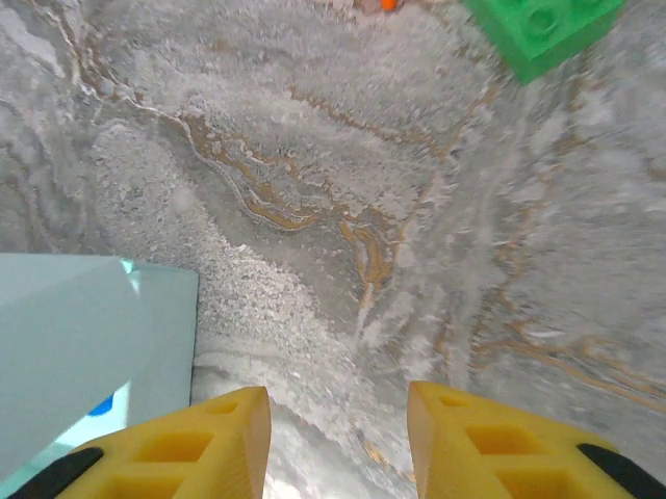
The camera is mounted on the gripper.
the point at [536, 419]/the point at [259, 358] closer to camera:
the point at [536, 419]
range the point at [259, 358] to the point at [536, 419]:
12 centimetres
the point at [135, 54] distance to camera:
20 centimetres
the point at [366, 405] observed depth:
16 centimetres
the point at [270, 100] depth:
18 centimetres
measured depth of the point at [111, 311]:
13 centimetres
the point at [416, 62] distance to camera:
16 centimetres
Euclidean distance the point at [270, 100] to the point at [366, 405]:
13 centimetres
